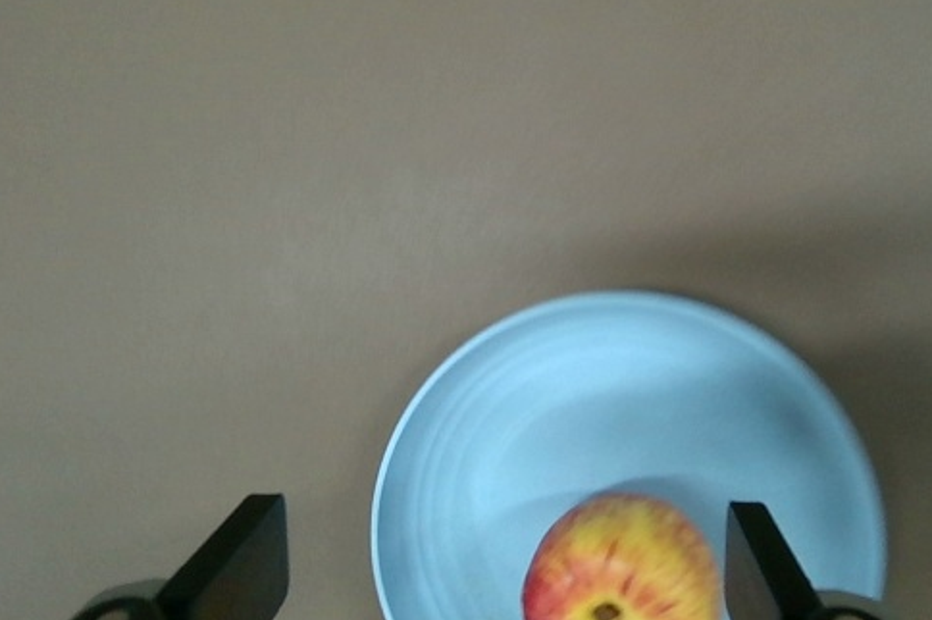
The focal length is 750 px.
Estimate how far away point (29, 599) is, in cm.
34.5
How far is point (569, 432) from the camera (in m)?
0.311
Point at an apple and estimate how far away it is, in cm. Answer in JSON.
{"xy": [622, 576], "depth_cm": 25.6}
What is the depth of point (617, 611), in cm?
25.6
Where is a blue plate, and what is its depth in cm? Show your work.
Pixel: (649, 393)
Opposite edges: (375, 582), (834, 401)
Span in pixels = sqrt((834 - 375)**2 + (582 - 401)**2) = 493 px
Real span ~ 19.5 cm
Distance = focal length * real span / span in pixels = 750 * 19.5 / 493 = 29.7 cm
